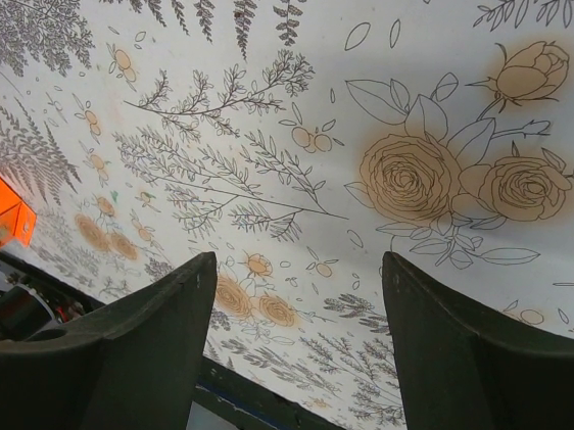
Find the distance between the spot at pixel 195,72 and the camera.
approx. 18.3 cm
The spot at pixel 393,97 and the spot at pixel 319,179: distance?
approx. 5.3 cm
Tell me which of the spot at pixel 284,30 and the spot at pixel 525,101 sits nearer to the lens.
the spot at pixel 525,101
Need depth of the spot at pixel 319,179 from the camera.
approx. 18.1 cm
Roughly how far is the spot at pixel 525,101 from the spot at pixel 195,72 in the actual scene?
approx. 13.5 cm
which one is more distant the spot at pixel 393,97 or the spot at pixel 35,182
the spot at pixel 35,182
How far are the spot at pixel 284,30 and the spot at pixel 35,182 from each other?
approx. 29.9 cm
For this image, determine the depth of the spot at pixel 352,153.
approx. 16.3 cm
